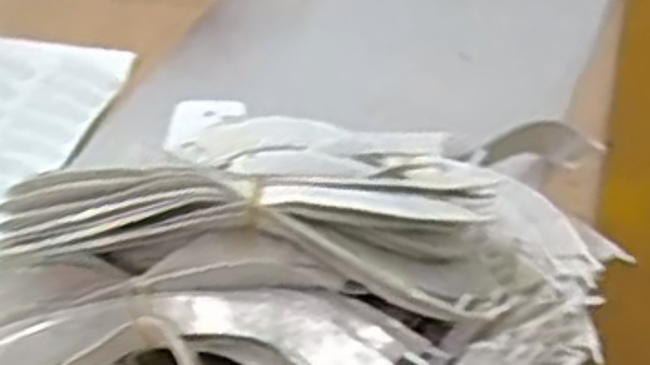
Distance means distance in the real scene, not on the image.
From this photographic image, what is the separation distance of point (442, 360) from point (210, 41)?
1.238ft

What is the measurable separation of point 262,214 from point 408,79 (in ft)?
1.013

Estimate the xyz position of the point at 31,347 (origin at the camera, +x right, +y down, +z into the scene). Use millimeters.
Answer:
(-141, 80, 522)

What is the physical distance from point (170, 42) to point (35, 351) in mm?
353

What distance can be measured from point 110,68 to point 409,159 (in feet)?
0.837

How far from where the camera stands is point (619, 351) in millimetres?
1431

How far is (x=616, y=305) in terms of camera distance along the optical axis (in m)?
1.483

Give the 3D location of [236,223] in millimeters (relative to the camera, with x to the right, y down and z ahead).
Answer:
(-43, 20, 529)

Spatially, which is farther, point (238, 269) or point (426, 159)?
point (426, 159)

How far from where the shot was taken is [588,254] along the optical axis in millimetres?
633

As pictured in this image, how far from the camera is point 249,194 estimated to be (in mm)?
525

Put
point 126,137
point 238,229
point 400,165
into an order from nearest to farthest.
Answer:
point 238,229 < point 400,165 < point 126,137

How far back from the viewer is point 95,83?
787mm

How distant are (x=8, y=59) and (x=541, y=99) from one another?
1.301 ft

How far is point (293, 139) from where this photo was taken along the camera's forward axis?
70.5cm

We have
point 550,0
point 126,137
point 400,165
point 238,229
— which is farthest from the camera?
point 550,0

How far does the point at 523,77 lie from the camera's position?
2.638 ft

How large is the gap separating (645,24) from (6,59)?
139.0 cm

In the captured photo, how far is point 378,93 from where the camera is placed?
0.806 m

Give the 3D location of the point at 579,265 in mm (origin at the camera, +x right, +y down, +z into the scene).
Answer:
(144, 47, 623)

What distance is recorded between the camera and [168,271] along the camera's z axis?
54.0 cm

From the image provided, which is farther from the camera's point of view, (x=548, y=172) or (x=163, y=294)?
(x=548, y=172)

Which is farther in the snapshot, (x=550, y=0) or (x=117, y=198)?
(x=550, y=0)
